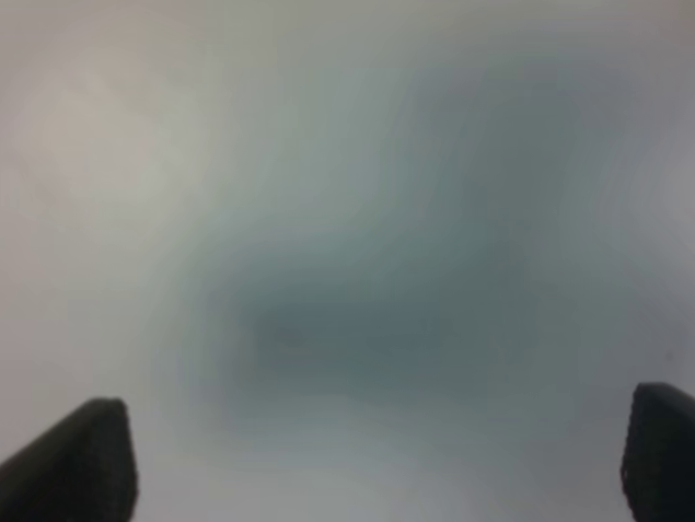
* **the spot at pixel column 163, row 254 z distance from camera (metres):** 0.194
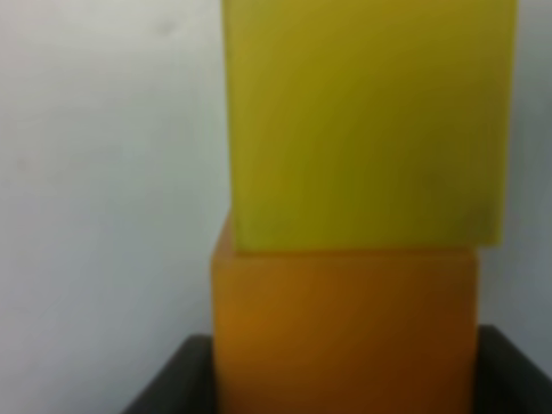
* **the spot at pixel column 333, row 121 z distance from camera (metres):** 0.100
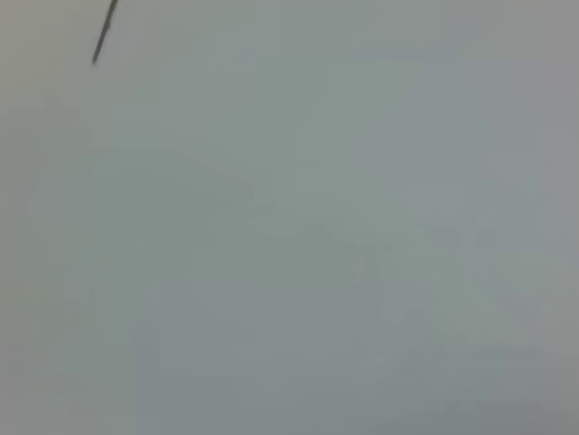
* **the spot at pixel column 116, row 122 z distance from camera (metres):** 0.409
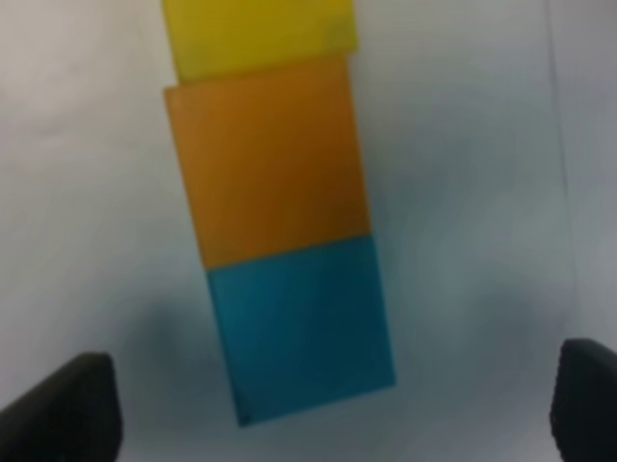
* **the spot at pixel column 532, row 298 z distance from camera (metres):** 0.204
